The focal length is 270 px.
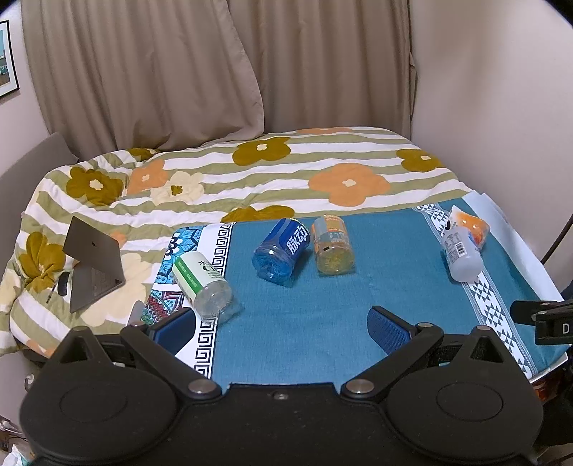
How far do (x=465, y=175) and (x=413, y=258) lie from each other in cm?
91.6

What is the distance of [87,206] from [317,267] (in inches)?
41.89

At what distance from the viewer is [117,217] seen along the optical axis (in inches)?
36.83

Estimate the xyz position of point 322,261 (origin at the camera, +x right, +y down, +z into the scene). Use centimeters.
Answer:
(5.9, 1.9, 38.8)

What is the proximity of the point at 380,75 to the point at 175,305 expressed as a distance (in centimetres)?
153.7

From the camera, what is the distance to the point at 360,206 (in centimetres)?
82.7

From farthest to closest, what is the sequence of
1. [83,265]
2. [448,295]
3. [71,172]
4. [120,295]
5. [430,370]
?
[71,172] → [83,265] → [120,295] → [448,295] → [430,370]

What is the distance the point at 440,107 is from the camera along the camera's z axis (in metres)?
1.012

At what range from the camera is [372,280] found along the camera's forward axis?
1.294 feet

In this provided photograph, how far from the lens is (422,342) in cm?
8.0

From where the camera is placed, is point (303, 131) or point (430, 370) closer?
point (430, 370)

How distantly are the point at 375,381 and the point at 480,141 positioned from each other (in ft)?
3.974

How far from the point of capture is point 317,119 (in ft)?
4.624

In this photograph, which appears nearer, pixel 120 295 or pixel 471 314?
pixel 471 314

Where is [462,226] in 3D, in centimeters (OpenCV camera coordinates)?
(30.7, -3.8, 37.6)

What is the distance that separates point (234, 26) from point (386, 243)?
1222 millimetres

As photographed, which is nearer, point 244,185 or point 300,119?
point 244,185

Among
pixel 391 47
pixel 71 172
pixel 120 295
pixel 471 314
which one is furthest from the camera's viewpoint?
pixel 391 47

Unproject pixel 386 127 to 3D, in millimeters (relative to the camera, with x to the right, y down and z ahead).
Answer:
(646, -745, 1429)

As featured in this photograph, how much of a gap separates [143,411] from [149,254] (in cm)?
82.5

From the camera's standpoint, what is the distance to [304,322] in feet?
1.170

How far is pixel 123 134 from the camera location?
1290 mm

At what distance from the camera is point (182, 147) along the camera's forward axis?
1.441m
